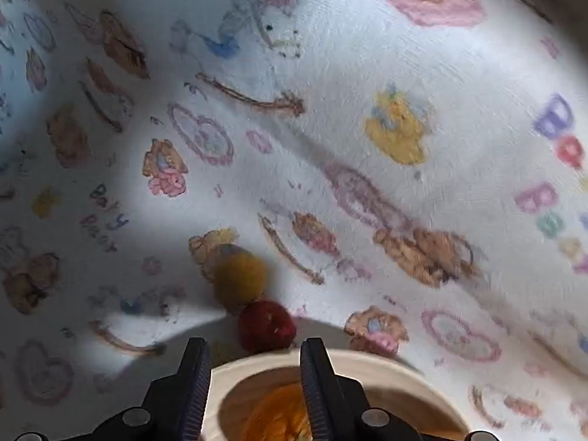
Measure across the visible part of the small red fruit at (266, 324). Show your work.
True size ≈ 2.6 cm
Edges: (237, 330), (294, 320)
Size in pixels = √((294 - 237)² + (330 - 320)²) = 58 px
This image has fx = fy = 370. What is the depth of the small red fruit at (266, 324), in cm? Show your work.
Depth = focal length × true size / size in pixels = 370 × 2.6 / 58 = 16.6 cm
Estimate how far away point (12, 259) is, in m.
0.173
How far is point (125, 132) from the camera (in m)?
0.180
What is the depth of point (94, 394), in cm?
15.7
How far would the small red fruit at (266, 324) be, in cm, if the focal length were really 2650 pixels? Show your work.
Depth = focal length × true size / size in pixels = 2650 × 2.6 / 58 = 118.8 cm
